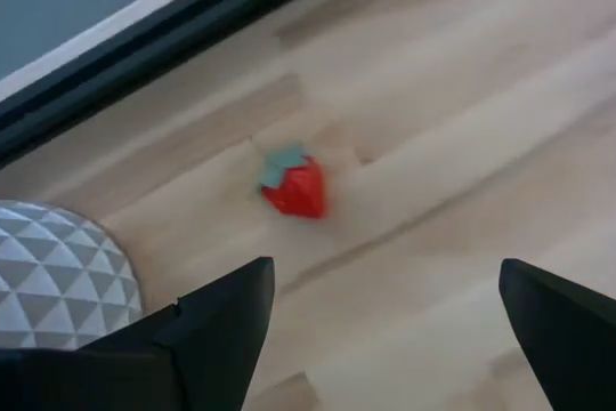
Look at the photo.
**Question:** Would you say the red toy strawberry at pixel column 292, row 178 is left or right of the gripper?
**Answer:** left

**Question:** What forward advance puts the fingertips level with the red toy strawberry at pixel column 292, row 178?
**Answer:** 0.073 meters

